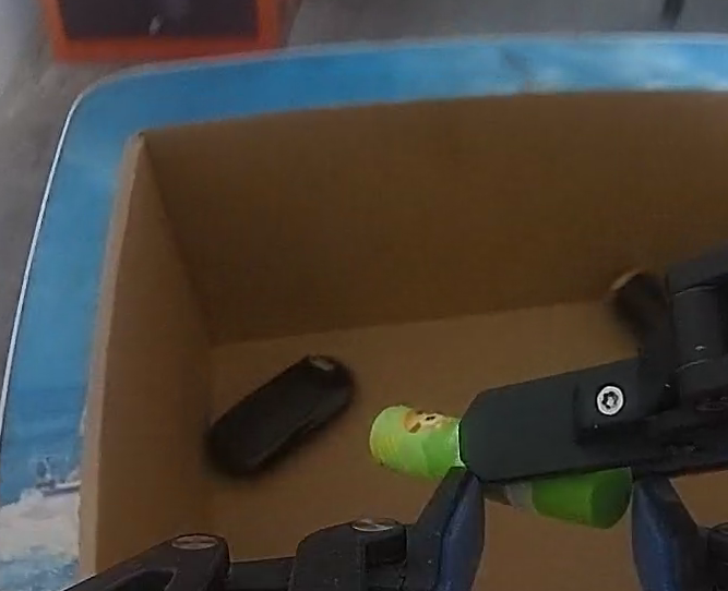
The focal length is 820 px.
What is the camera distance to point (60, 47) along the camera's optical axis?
1326mm

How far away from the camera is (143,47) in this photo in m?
1.312

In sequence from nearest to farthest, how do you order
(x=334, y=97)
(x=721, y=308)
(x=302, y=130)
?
(x=721, y=308) < (x=302, y=130) < (x=334, y=97)

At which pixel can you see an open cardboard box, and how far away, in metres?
(164,257), 0.280 metres

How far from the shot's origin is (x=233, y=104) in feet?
1.520

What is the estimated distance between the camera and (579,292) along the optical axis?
0.345m

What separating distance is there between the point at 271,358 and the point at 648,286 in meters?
0.162

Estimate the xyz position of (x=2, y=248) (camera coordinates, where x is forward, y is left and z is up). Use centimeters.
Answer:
(105.6, 50.6, 6.4)

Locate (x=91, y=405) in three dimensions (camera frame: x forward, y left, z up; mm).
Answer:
(193, 68, -26)

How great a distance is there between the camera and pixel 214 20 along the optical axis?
4.154ft

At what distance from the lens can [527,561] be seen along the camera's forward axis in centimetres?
27.4

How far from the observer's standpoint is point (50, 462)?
0.310 m

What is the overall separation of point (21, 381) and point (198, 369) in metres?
0.091

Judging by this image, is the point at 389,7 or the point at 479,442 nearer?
the point at 479,442

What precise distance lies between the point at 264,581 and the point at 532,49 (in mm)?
452

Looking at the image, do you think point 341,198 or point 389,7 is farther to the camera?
point 389,7

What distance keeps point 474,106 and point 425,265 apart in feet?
0.244

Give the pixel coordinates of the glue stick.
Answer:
(409, 437)

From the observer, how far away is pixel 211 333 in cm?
33.8
